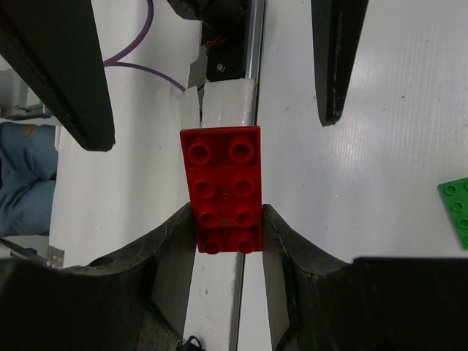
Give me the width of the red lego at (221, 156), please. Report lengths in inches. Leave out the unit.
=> 1.2
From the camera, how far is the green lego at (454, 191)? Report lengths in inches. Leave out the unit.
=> 10.7
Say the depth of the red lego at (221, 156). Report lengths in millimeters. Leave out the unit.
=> 116
